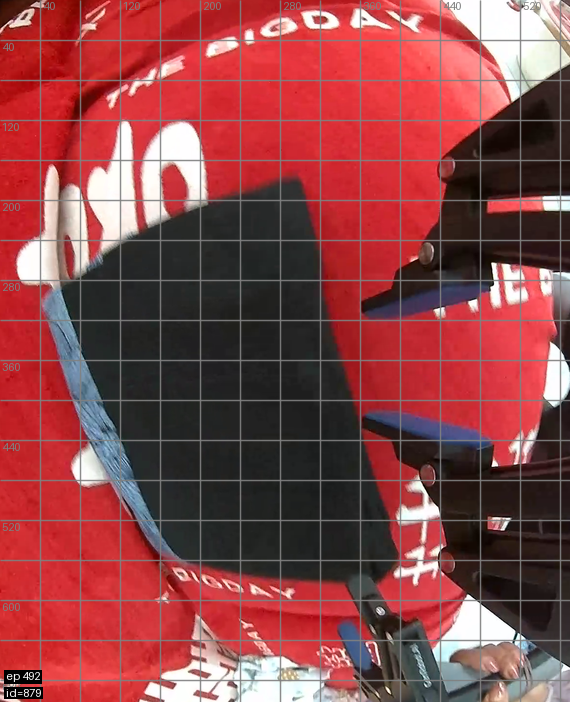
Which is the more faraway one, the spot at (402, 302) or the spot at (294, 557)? spot at (294, 557)
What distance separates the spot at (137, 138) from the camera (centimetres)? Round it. 21
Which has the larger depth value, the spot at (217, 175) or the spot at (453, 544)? spot at (217, 175)
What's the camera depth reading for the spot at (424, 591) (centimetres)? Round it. 27
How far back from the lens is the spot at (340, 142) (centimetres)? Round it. 19
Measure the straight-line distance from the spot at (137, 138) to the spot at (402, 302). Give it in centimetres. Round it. 29
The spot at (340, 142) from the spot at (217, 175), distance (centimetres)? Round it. 10
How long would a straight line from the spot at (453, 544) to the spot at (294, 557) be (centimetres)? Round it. 20
